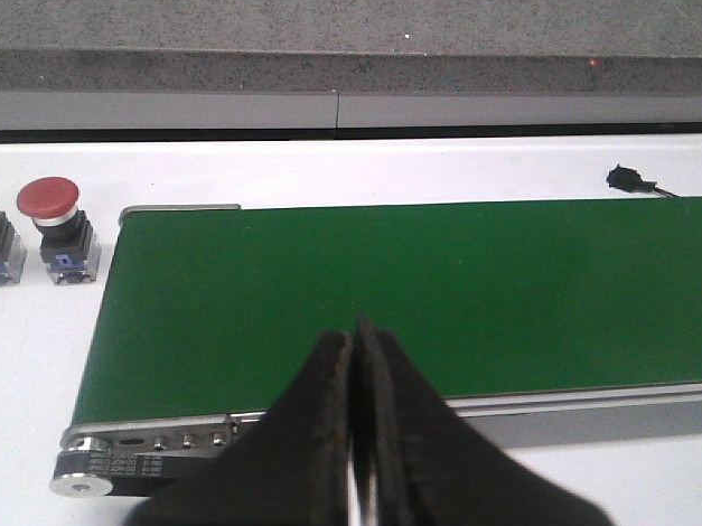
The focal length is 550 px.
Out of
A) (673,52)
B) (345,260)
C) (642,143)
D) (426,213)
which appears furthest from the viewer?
(642,143)

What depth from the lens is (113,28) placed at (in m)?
0.478

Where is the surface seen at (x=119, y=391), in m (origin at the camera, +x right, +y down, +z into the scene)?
(-0.119, 0.066, 0.290)

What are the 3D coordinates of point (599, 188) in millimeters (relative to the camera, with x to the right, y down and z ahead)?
(239, -72, 530)

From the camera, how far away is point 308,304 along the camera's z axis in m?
0.334

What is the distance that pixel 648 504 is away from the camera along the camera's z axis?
338 mm

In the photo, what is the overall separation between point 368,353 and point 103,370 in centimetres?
24.2

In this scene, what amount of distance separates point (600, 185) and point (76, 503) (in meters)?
0.496

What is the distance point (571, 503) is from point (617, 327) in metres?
0.315

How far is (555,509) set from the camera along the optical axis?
0.055 m

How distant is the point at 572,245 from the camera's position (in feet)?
1.253

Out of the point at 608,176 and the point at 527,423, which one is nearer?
the point at 527,423

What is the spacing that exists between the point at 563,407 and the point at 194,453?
201 millimetres

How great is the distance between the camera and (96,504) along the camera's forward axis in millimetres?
317

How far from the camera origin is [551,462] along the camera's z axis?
1.152 ft

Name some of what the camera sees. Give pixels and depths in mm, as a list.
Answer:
- red button (48, 202): 363 mm
- green belt (419, 287): 348 mm

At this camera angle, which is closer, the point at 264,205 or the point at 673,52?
the point at 264,205

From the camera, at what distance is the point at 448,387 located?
303mm
